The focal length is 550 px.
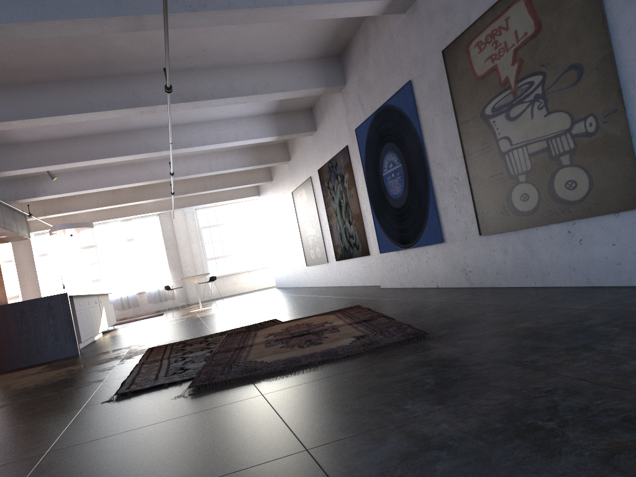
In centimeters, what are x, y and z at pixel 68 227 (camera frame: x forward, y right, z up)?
(1342, -666, 57)

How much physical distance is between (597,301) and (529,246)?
5.02 ft

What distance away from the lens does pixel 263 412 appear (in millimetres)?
2677

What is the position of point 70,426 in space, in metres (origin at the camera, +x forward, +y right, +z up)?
(3.27, -1.61, -1.05)

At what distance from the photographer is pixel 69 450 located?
2.71 m

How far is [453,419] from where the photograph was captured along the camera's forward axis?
202 centimetres

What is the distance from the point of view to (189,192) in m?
16.8

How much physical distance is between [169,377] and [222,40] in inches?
207

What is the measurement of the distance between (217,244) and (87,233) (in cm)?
492

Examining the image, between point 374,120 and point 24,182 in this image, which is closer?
point 374,120

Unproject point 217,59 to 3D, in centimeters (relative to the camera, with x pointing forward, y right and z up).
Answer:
(833, -188, 290)

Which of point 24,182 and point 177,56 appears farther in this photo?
point 24,182

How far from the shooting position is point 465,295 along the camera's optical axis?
19.0 ft

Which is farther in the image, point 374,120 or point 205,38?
point 374,120

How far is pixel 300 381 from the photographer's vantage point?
3.23m

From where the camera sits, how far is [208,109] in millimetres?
10615

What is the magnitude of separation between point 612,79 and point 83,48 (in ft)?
20.6

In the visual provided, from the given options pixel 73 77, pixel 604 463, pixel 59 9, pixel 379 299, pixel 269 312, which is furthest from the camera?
pixel 269 312

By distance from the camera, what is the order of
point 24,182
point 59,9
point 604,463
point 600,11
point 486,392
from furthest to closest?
point 24,182 → point 59,9 → point 600,11 → point 486,392 → point 604,463

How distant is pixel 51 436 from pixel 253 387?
1148 millimetres

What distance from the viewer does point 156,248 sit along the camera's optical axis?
21.8 meters

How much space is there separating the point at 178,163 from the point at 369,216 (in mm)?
6763

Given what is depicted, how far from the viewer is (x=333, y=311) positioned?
6.78m
